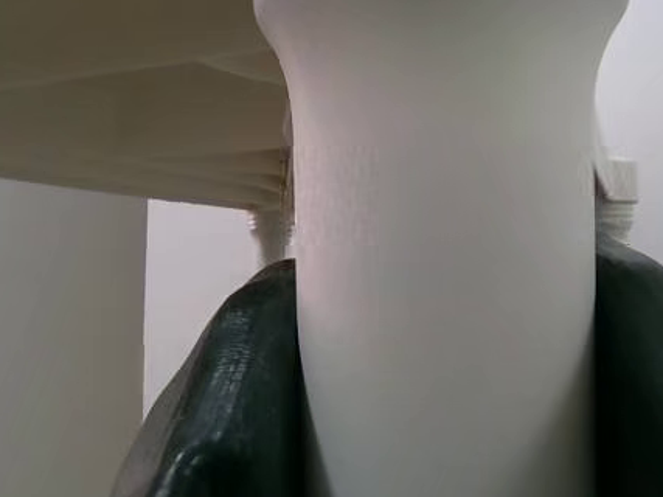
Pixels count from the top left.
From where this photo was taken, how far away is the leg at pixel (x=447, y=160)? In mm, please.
Looks like 62 mm.
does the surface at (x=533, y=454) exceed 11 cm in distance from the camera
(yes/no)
No
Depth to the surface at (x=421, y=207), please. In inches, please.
Its depth is about 2.5 in.
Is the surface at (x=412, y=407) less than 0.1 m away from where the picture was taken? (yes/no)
Yes
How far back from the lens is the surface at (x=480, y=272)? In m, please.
It's roughly 0.062 m from the lens.
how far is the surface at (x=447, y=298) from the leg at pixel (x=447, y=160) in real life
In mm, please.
Close to 14 mm.
